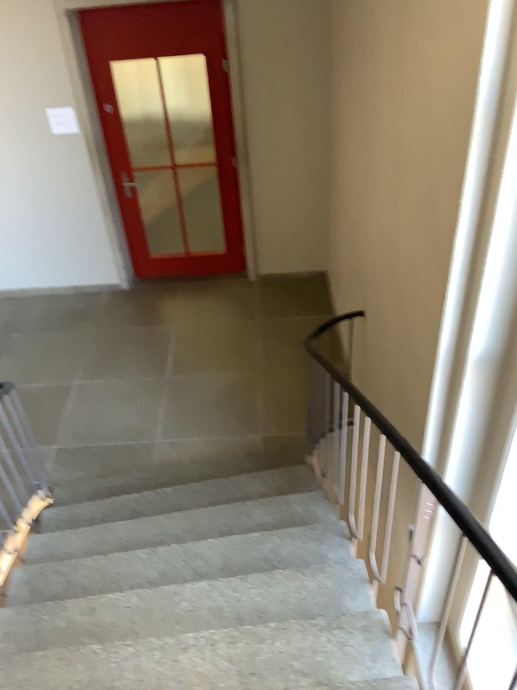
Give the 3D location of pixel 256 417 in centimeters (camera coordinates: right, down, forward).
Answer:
(-2, 53, 451)

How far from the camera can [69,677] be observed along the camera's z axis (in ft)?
7.42

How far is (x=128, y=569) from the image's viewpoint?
294cm

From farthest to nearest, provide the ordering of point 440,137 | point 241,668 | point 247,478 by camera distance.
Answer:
1. point 247,478
2. point 241,668
3. point 440,137

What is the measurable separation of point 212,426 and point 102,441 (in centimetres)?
79

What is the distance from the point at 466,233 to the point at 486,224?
6cm

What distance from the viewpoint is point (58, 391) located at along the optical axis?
15.9 ft

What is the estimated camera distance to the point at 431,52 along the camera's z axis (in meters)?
2.04

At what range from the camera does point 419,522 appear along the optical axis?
8.76 feet

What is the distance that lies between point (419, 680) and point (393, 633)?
0.61 feet

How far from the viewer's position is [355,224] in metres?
4.05

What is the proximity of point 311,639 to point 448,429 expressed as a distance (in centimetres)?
94

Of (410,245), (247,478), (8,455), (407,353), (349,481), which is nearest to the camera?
(410,245)

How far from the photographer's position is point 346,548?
2.88 meters

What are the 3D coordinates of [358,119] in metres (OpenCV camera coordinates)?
(0.59, -1.33, 3.66)

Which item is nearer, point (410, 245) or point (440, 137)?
point (440, 137)

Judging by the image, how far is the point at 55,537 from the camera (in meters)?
3.35

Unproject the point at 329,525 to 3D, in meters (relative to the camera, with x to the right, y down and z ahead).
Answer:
(0.35, 0.90, 3.14)

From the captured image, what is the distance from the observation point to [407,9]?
7.49ft

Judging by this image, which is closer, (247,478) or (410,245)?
(410,245)

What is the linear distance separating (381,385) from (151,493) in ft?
5.11

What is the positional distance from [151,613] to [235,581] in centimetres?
40

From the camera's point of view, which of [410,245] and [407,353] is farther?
[407,353]
